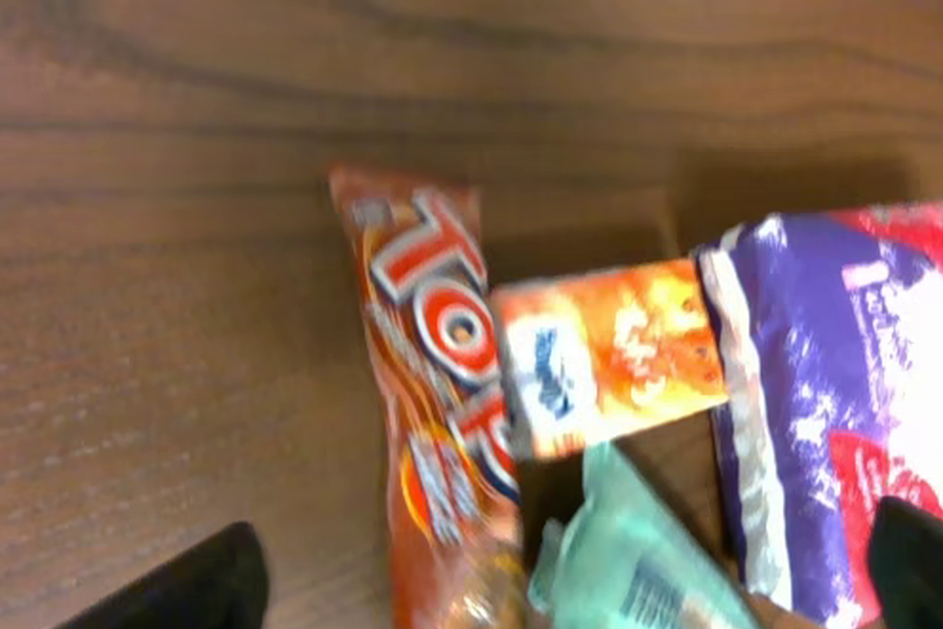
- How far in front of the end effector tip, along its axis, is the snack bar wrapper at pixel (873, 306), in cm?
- 11 cm or so.
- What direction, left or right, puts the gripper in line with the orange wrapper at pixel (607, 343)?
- That's right.
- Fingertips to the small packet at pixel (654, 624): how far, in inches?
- approx 4 in
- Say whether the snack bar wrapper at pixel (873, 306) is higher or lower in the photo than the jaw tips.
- In the photo, the snack bar wrapper at pixel (873, 306) appears higher than the jaw tips.
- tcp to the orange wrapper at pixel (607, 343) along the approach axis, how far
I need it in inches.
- 4 in ahead.
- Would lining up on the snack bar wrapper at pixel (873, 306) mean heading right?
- Yes
